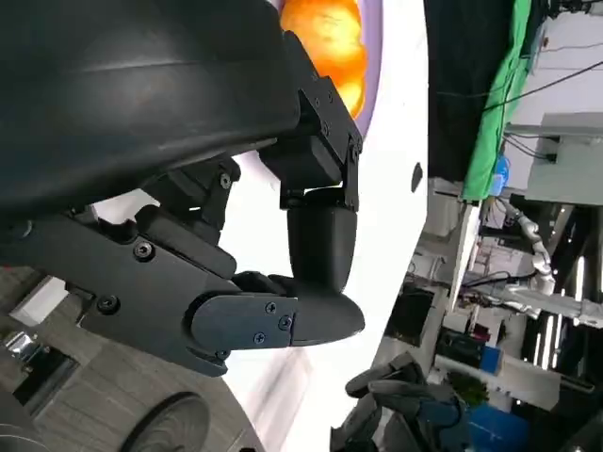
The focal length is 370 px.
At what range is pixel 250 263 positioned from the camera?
0.887 feet

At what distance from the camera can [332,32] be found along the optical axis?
20.8cm

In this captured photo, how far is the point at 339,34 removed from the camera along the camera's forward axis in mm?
210

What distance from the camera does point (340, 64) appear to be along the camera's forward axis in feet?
0.71

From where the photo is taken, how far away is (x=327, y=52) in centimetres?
21.1
